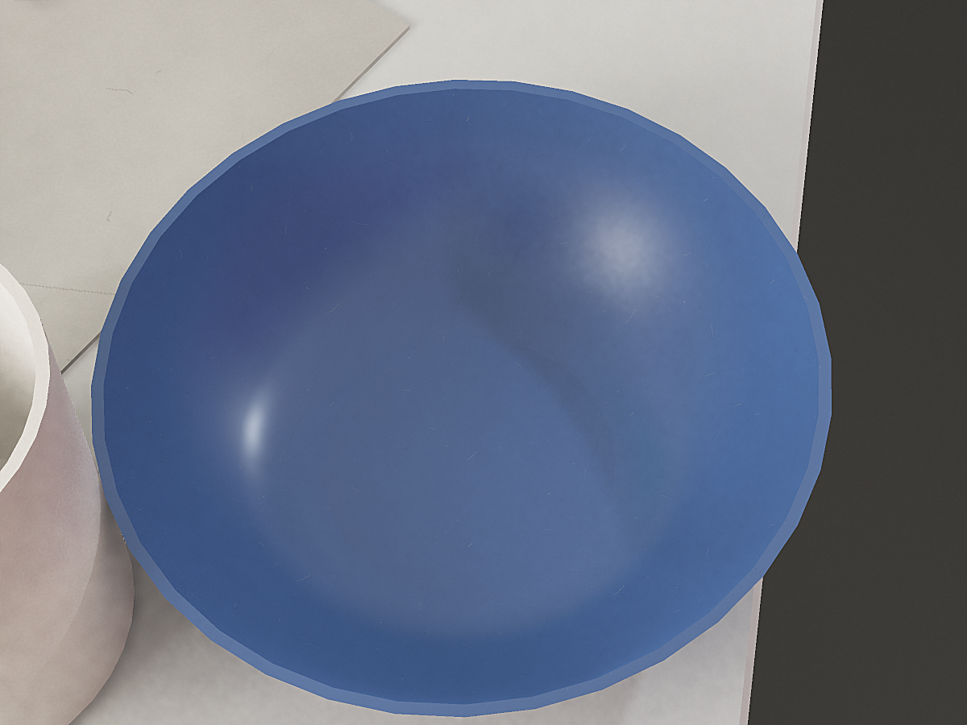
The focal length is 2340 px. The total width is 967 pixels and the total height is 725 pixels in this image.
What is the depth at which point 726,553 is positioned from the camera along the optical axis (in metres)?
0.557

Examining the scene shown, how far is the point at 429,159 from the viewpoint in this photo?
0.616 m

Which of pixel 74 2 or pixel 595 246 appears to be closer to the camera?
pixel 595 246

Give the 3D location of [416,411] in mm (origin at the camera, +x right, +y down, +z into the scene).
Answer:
(-18, 13, 609)

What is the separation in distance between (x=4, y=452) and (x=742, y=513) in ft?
0.622

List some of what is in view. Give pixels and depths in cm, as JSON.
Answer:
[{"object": "bowl", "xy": [461, 398], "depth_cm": 61.0}]

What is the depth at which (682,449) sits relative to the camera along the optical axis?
0.593 meters

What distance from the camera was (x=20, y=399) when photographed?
569 millimetres

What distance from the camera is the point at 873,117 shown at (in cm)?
140.2

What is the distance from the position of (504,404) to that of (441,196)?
0.192ft

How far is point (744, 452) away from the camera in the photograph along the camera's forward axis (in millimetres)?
577

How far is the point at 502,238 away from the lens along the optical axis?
622mm

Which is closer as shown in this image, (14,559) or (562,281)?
(14,559)

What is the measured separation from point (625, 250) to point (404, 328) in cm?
6.2

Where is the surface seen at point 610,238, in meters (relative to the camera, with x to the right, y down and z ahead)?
(0.033, -0.032, 0.613)

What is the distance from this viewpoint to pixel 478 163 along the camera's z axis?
0.617 m

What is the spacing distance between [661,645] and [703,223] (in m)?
0.124
